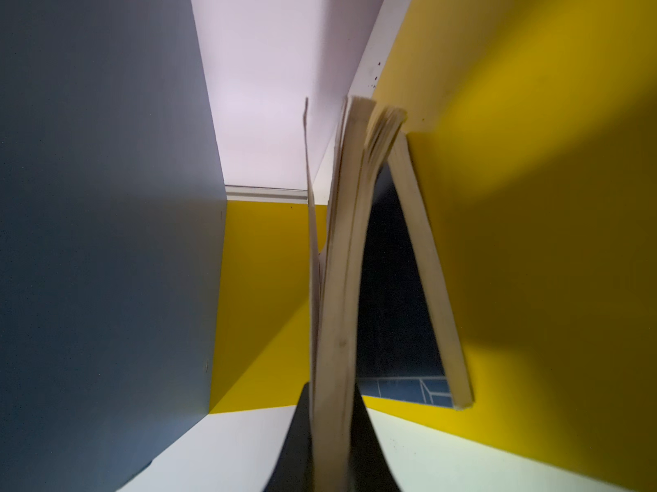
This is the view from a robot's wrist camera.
The photo places point (549, 310) at a depth of 8 cm.
Point (249, 343) and point (596, 409) sit about 25 cm from each other.
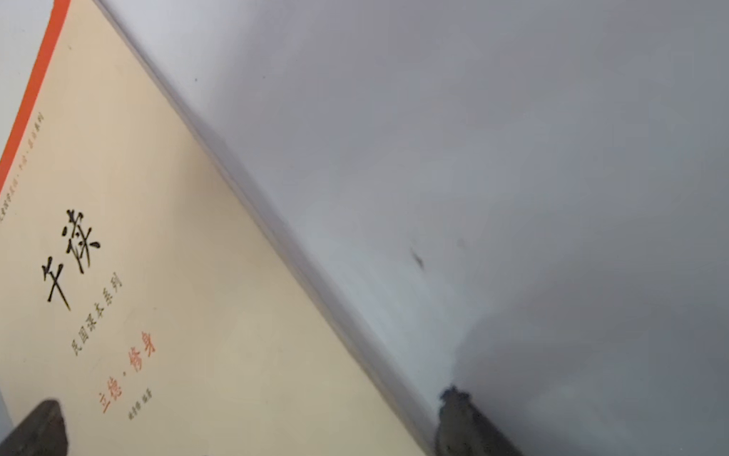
The photo places point (170, 232) at a depth of 13 cm.
Point (440, 427) and point (163, 35) sit about 10 cm from each other.
